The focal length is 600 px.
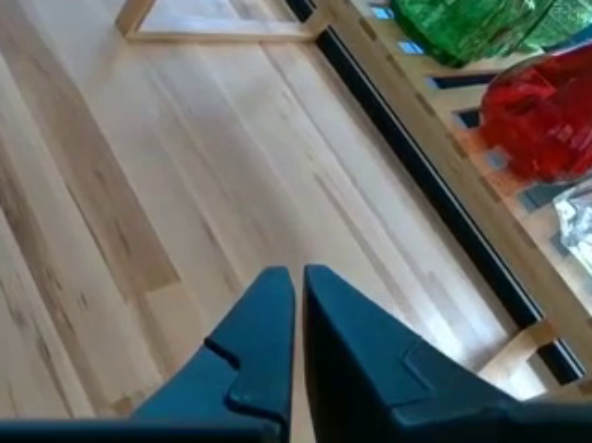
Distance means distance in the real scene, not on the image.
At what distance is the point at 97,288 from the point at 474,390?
298mm

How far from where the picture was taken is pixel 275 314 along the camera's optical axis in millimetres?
84

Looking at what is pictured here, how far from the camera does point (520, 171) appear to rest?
33.0cm

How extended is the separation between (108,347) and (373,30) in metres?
0.224

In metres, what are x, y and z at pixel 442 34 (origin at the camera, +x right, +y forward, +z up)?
(0.084, 0.350, 0.108)

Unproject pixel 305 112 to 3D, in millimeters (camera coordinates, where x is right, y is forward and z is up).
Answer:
(8, 568, 104)

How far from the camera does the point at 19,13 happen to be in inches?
16.07

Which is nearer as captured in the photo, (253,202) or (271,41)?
(253,202)

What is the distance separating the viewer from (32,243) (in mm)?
322

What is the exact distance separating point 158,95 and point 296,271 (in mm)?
171

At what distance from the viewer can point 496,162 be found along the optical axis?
326 millimetres

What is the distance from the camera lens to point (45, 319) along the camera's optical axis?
0.997ft

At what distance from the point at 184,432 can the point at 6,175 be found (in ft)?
1.121

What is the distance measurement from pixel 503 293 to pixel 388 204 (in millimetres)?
140

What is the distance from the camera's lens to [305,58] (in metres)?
0.625

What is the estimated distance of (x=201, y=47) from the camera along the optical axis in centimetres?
52.3

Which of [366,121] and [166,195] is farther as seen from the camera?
[366,121]

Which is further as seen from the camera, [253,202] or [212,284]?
[253,202]

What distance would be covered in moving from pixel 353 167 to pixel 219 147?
0.496ft

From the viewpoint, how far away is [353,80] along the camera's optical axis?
2.106 feet

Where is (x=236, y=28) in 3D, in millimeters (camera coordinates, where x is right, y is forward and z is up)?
(-57, 562, 184)

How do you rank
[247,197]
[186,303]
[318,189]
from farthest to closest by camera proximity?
[318,189] > [247,197] > [186,303]

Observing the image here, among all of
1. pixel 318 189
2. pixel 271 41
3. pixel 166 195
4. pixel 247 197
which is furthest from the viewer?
pixel 271 41
